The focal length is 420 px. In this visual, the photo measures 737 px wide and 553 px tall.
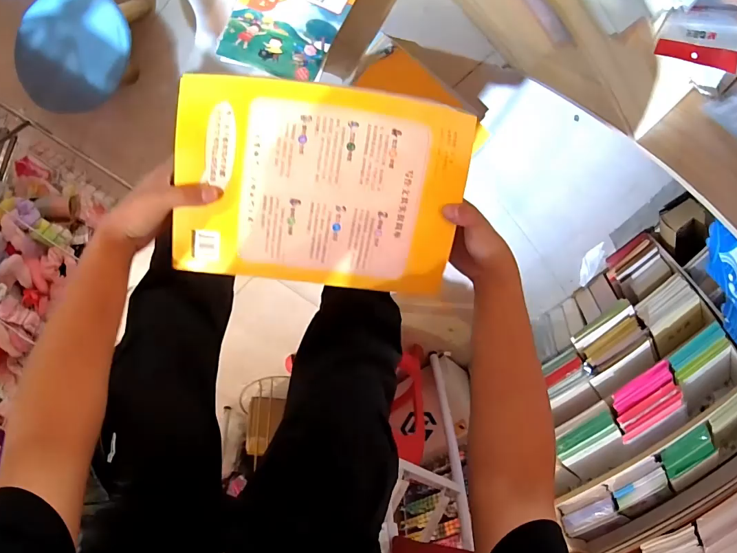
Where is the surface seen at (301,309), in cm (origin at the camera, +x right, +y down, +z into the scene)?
(-20.6, 10.0, 129.0)

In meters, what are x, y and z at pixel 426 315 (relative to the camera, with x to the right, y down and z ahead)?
(0.185, 0.120, 1.329)

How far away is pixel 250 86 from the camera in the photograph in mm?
369

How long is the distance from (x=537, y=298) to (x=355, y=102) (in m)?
1.175

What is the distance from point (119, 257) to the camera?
37.5 centimetres

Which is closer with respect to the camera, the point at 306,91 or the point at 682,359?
the point at 306,91

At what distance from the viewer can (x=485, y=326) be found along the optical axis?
0.462 meters

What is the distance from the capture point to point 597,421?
103.0 cm

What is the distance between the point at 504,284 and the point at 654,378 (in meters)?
0.861

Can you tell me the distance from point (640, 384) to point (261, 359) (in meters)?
1.258

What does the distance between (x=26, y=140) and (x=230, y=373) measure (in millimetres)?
1164

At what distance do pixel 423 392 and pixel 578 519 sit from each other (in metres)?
0.665

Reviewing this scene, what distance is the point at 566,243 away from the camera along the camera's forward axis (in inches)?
48.41

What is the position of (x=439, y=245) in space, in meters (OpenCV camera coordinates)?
(0.076, -0.033, 0.451)

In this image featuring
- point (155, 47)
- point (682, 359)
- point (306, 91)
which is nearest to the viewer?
point (306, 91)

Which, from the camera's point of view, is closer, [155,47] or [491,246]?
[491,246]

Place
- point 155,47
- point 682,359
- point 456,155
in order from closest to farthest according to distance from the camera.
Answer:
point 456,155 < point 155,47 < point 682,359

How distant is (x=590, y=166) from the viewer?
1.067 m

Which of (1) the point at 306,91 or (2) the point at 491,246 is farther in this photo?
(2) the point at 491,246

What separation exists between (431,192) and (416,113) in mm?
82

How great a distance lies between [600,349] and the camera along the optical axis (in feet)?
3.723

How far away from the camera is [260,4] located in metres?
0.613

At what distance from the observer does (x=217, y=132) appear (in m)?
0.376
